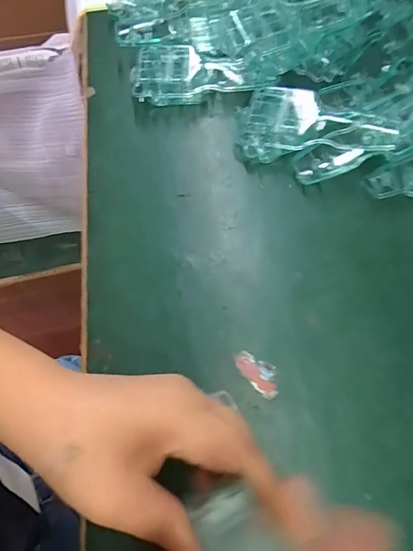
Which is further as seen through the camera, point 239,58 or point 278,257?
point 239,58

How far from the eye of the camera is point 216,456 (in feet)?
0.573

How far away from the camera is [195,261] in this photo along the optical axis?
31.0 cm

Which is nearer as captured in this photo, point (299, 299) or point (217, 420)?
point (217, 420)

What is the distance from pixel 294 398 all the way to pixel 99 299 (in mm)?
157

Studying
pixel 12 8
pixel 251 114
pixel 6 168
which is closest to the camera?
pixel 251 114

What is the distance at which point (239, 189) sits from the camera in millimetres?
340

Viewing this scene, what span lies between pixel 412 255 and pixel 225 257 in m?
0.144

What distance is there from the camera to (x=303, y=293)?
303mm

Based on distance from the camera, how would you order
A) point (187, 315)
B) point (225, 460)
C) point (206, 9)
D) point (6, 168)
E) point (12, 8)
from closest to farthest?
point (225, 460) < point (187, 315) < point (206, 9) < point (6, 168) < point (12, 8)

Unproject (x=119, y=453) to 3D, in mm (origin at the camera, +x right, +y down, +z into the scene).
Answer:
(-38, 77, 172)

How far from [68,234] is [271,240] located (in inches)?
16.19

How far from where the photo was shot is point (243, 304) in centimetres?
29.8

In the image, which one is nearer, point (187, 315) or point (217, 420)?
point (217, 420)

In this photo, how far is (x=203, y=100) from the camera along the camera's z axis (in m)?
0.372

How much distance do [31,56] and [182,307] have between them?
0.449 meters

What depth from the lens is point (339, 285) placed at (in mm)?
305

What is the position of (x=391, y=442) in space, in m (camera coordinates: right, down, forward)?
(0.119, 0.108, 0.257)

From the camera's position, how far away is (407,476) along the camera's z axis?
0.247 metres

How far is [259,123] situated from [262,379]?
210mm

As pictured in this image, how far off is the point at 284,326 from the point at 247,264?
0.181 feet

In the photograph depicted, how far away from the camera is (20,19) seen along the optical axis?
0.963 meters

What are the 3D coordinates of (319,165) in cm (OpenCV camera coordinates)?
(9.3, -9.1, 32.9)
